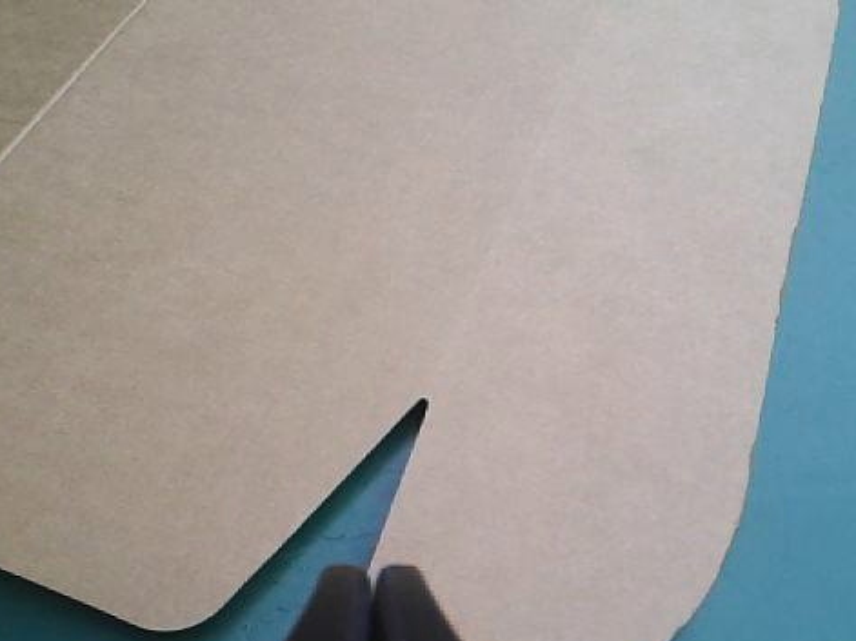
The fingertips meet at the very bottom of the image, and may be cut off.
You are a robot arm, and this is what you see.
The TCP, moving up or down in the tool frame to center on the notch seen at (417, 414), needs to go 1.3 in down.
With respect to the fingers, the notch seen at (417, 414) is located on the right.
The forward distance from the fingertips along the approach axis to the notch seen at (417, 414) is 6.3 in.
